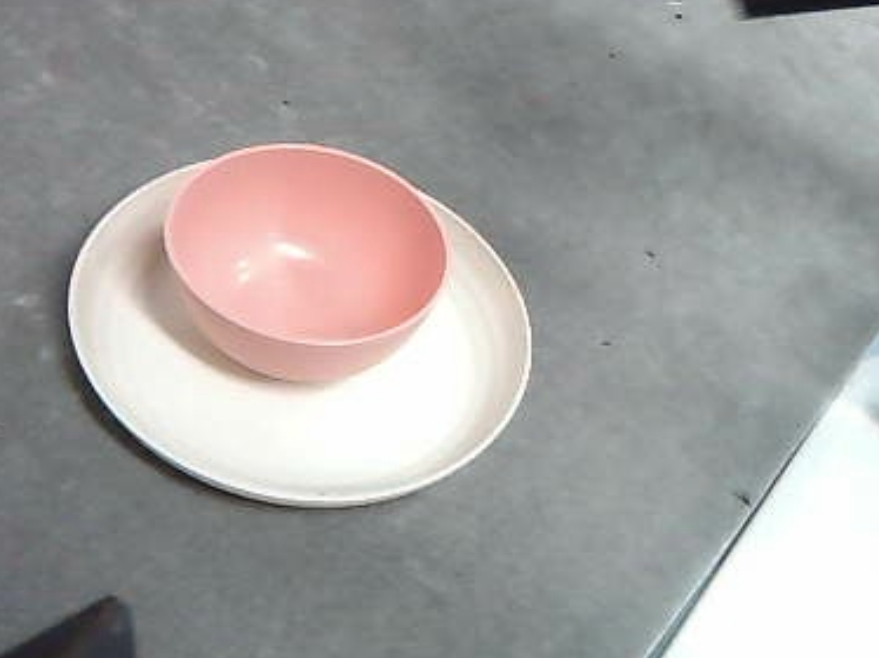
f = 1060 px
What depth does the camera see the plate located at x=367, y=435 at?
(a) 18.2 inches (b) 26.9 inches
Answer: a
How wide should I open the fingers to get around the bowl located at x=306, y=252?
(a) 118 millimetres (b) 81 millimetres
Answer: a
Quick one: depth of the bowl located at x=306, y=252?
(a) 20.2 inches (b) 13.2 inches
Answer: a
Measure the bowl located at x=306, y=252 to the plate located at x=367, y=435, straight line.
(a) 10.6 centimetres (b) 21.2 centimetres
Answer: a
